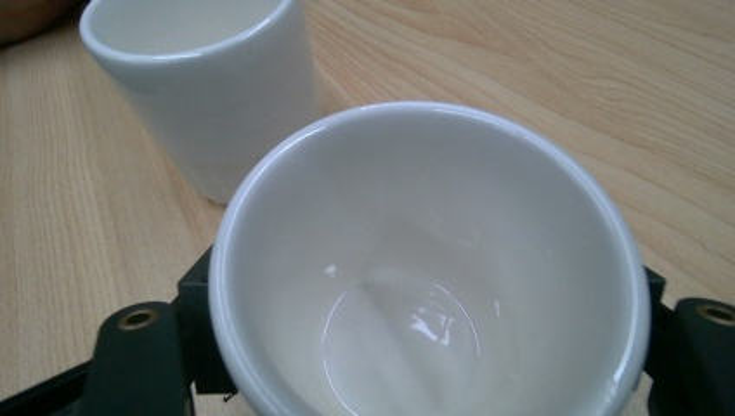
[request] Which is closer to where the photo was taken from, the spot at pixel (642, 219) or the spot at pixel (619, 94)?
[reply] the spot at pixel (642, 219)
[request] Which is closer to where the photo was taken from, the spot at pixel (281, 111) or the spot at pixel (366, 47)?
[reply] the spot at pixel (281, 111)
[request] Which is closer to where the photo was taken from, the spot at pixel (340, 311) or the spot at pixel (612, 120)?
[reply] the spot at pixel (340, 311)
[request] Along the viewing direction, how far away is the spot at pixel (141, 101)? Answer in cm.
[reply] 10.4 cm
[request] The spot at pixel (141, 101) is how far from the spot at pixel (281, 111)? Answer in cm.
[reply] 3.9 cm
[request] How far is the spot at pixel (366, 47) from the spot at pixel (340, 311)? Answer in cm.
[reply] 15.6 cm
